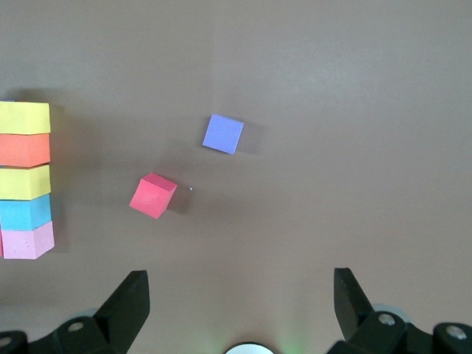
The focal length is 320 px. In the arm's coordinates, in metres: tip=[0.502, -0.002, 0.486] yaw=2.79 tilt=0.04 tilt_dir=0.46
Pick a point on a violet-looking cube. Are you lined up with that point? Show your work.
Violet-looking cube: pixel (223, 133)
Going straight down, the gripper lands at: (260, 155)
Gap right in the picture ≈ -0.068 m
Gap up in the picture ≈ 0.049 m
Picture right, in the arm's axes = (cos(yaw), sin(yaw)) = (cos(2.79), sin(2.79)) = (-0.939, 0.344)
Picture up, in the arm's axes = (-sin(yaw), cos(yaw)) = (-0.344, -0.939)
Move = gap right × picture right + gap up × picture up = -0.068 × (-0.939, 0.344) + 0.049 × (-0.344, -0.939) = (0.047, -0.069) m
New position = tip + move = (0.502, -0.002) + (0.047, -0.069) = (0.549, -0.071) m
Length of the move = √(0.047² + (-0.069)²) = 0.083 m
Lined up (within 0.02 m)? 0.083 ≥ 0.02, so no
